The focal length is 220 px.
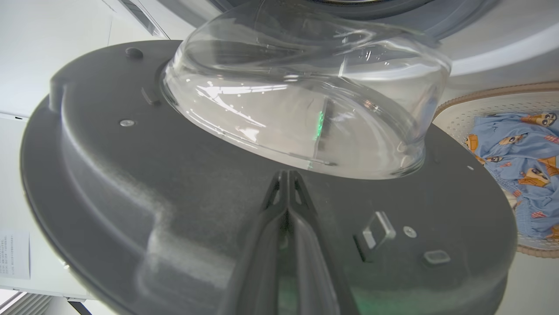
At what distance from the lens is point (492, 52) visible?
266mm

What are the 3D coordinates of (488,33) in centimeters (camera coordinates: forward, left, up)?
(24.1, -25.2, 16.6)

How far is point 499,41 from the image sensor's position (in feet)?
0.808

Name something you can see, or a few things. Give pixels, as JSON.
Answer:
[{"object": "bulging glass bowl", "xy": [305, 96]}]

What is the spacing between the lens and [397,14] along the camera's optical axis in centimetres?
28.4

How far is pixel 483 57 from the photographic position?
0.913 ft

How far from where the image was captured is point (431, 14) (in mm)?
259

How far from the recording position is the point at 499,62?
0.268 meters

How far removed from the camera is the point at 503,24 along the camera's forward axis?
22.1cm

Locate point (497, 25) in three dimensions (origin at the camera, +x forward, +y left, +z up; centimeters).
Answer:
(22.5, -24.8, 16.6)

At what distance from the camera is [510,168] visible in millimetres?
348
